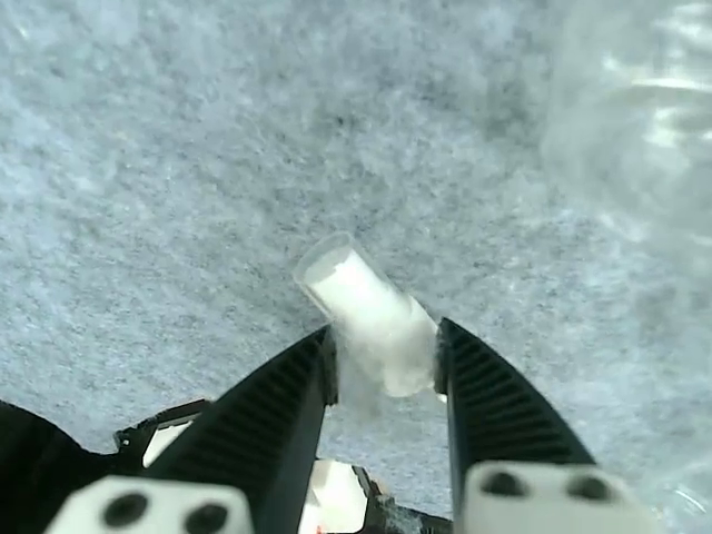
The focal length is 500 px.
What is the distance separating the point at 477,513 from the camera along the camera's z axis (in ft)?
0.23

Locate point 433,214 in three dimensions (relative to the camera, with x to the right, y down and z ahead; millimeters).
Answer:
(17, -12, 112)

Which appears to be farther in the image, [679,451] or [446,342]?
[679,451]

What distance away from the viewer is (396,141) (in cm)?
10.0

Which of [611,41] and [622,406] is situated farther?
[622,406]

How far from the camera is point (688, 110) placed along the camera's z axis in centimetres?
8.5

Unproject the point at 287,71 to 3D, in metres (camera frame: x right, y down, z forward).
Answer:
(-0.013, -0.036, 0.093)

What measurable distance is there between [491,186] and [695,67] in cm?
3.9

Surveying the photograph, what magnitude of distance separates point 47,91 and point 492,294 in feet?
0.36

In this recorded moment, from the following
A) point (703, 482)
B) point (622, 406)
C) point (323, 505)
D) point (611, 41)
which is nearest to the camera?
point (611, 41)

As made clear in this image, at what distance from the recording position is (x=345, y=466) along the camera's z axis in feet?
0.72

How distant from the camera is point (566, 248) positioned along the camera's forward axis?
11.2 cm

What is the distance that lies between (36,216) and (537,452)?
13.8cm

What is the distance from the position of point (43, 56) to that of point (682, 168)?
0.412ft

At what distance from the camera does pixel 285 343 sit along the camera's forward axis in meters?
0.16

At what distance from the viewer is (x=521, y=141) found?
95mm

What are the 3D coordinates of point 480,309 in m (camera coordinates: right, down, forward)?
(0.032, 0.012, 0.132)

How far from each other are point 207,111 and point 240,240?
0.121 ft

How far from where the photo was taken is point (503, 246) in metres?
0.11

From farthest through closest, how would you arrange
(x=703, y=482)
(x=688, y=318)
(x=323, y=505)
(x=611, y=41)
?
1. (x=323, y=505)
2. (x=703, y=482)
3. (x=688, y=318)
4. (x=611, y=41)

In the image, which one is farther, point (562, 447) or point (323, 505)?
point (323, 505)

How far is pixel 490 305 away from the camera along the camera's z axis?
0.13 metres

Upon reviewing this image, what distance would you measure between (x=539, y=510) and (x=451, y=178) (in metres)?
0.06
